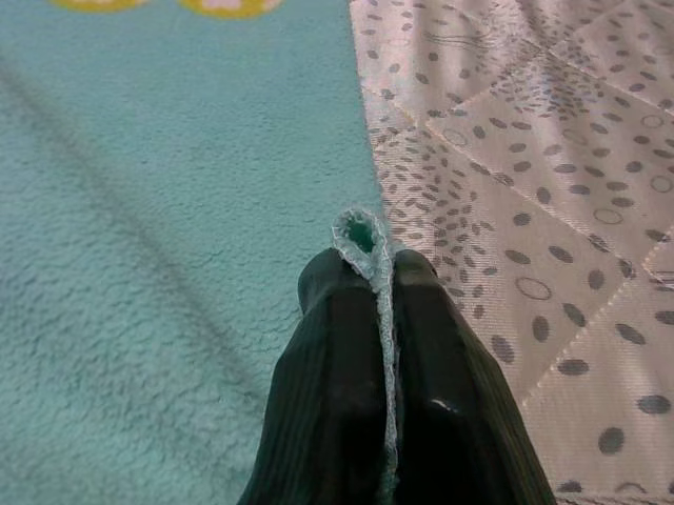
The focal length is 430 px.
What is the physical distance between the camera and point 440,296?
0.244 ft

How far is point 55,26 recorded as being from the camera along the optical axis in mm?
192

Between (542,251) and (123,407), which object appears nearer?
(123,407)

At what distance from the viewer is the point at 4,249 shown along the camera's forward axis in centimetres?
10.3

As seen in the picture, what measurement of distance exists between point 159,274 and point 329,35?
154 mm

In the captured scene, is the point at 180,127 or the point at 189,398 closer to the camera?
the point at 189,398

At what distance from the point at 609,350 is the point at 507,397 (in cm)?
8.6

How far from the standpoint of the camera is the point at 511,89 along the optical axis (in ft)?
0.67

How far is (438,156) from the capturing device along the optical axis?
17.2cm

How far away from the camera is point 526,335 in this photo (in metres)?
0.13

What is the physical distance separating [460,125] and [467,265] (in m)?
0.07

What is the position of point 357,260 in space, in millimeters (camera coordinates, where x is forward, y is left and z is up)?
(81, -4, -3)

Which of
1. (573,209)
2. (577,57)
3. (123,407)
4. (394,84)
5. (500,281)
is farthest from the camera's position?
(577,57)

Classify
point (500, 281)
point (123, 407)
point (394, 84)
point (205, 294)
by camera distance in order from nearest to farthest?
1. point (123, 407)
2. point (205, 294)
3. point (500, 281)
4. point (394, 84)

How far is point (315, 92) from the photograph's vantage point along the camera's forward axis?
0.589 feet

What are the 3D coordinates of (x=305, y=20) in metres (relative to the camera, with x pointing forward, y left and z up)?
(0.216, 0.016, 0.115)

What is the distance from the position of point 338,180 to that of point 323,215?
1.8 cm

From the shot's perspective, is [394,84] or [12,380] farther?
[394,84]

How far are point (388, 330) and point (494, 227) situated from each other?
0.10 meters

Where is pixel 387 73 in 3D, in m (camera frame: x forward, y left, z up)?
(0.201, -0.023, 0.082)

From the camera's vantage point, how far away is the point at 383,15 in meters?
0.23

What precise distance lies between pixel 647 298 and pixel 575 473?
0.221 feet

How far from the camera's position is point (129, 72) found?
0.17 m
